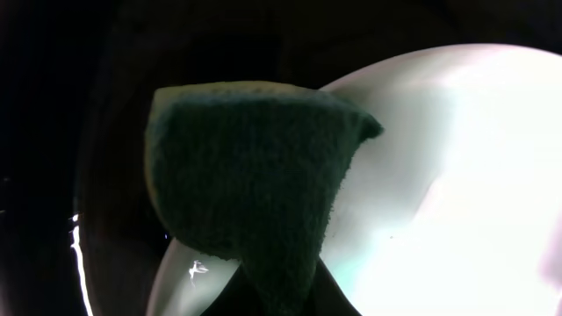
Is the surface at (441, 48) more in the foreground than the dark green sponge near (255, 183)? Answer: nope
How far does the surface at (159, 271) sit from the dark green sponge near (255, 183), in mm? Answer: 52
How far is the surface at (217, 222) from where the picture was taken, in mm? Answer: 77
I'm trying to figure out how much farther back the surface at (538, 98) is than the surface at (3, 235). Any idea, in mm? Answer: 24
distance from camera to the surface at (206, 283), in mm? Answer: 101
distance camera the surface at (159, 271)
Measure in mm. Answer: 97
How far is the surface at (523, 75) from me, looking through this camera, in mm? Answer: 101
